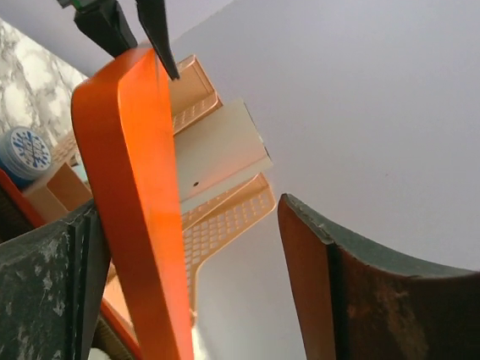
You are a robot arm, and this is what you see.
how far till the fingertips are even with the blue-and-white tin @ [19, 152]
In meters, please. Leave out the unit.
0.169
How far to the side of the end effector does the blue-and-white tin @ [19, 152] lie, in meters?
0.212 left
